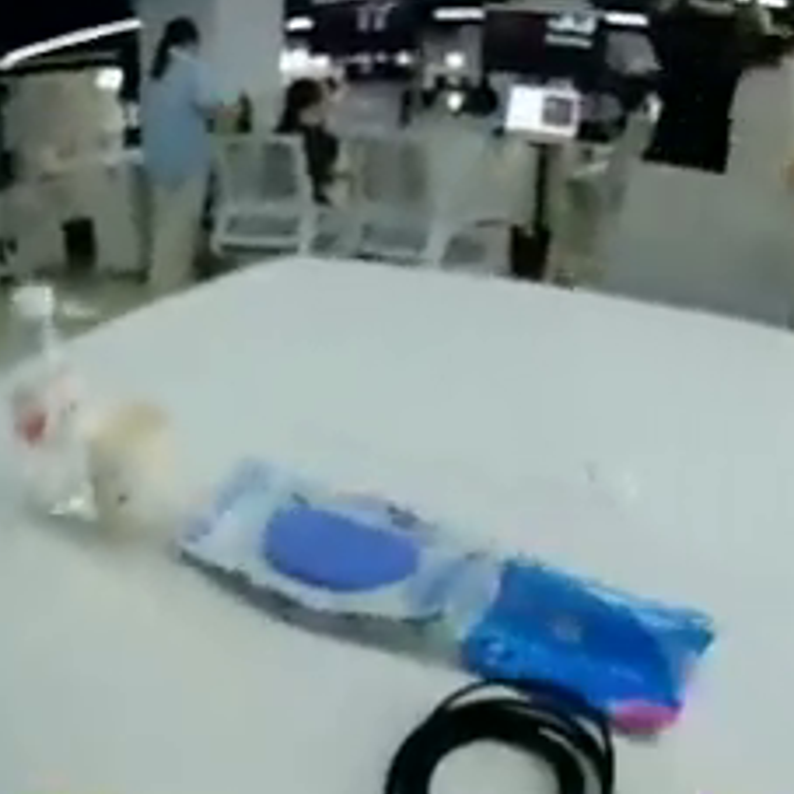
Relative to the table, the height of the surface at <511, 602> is 0.024 m.
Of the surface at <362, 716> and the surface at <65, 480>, the surface at <362, 716> is lower.
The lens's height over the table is 0.293 m.
